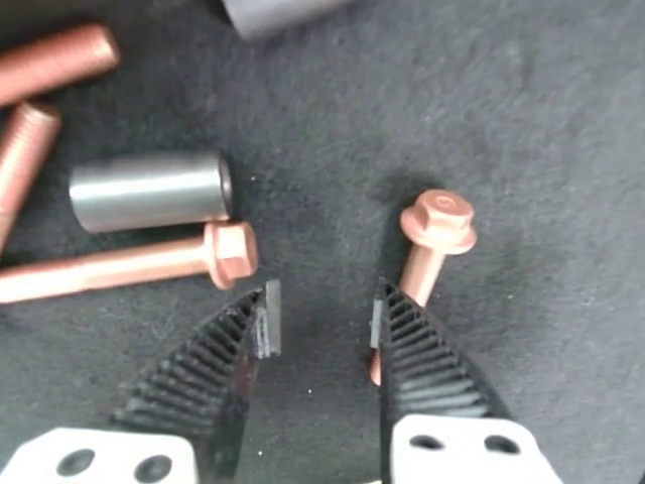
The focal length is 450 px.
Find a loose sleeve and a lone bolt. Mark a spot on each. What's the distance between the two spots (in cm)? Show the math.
Loose sleeve: pixel (152, 191), depth ≈ 11.5 cm
Lone bolt: pixel (432, 247), depth ≈ 12.4 cm
Gap in the image plane ≈ 7.4 cm
Depth gap = 12.4 − 11.5 = 0.9 cm
Straight-line distance = √(gap in the image plane² + depth gap²) = √(7.4² + 0.9²) = 7.5 cm
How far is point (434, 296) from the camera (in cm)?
14.5
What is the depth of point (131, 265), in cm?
13.1
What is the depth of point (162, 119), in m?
0.118
